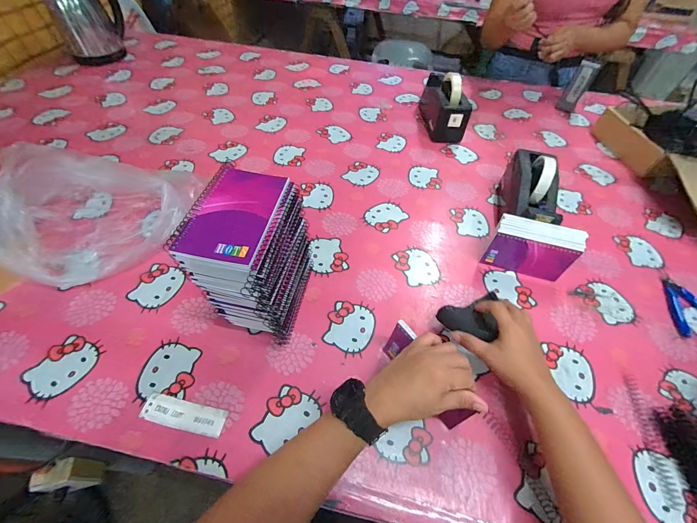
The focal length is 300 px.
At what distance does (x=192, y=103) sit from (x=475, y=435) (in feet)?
3.244

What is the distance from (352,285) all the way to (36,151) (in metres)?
0.603

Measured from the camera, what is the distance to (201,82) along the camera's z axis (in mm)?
917

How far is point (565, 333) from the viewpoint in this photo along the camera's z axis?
0.475 meters

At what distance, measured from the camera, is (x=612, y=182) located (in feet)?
2.319

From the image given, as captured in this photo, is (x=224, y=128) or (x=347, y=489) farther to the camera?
(x=224, y=128)

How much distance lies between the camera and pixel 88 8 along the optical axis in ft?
2.998

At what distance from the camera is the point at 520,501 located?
0.351 meters

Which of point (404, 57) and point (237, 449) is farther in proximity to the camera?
point (404, 57)

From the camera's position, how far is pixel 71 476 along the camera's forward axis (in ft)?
2.287

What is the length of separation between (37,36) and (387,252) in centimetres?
132.5

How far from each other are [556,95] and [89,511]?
181.5cm

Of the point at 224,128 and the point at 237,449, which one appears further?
the point at 224,128

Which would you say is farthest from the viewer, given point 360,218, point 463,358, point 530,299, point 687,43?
point 687,43

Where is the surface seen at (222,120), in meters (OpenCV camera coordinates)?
(-0.334, -0.373, 0.803)

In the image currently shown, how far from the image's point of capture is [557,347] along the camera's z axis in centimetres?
46.1

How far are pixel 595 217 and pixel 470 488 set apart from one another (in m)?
0.587

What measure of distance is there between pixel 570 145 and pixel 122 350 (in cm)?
106.1

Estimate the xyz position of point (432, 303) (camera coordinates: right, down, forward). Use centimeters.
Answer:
(13.7, 6.8, 49.5)

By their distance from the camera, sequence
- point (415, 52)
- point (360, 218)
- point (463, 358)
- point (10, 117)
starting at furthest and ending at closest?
point (415, 52) → point (10, 117) → point (360, 218) → point (463, 358)

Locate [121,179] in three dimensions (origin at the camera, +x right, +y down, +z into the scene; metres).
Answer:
(-0.460, -0.167, 0.613)

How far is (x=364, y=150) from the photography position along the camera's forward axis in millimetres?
752

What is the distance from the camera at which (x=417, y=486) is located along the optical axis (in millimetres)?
353
